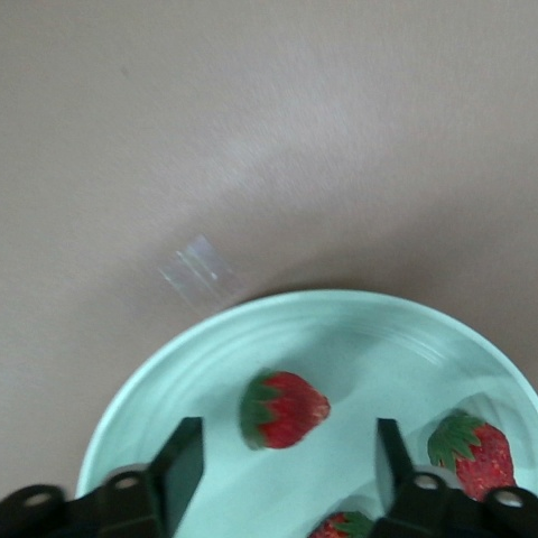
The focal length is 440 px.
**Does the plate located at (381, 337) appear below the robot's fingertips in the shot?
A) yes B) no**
B

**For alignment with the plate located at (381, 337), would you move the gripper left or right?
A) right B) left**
A

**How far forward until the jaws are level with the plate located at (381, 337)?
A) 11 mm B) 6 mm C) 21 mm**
C

